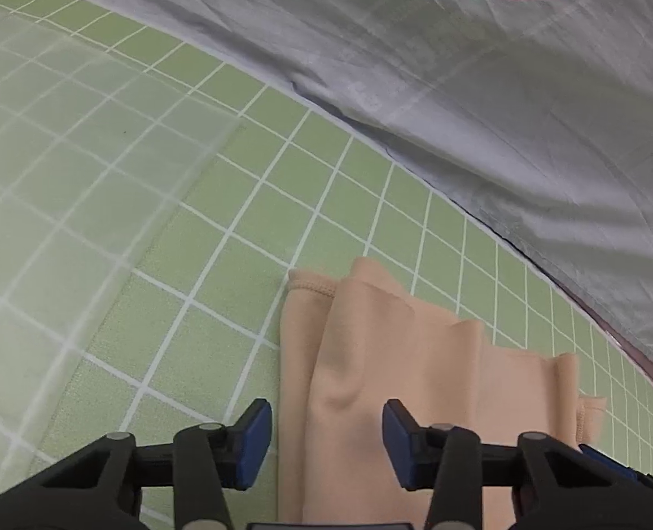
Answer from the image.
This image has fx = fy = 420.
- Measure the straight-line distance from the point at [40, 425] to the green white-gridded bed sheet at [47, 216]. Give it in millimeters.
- 100 mm
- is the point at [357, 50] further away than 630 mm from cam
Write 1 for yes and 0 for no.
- 0
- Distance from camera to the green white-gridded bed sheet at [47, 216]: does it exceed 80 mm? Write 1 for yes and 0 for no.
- 1
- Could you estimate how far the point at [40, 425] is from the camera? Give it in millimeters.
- 129 mm
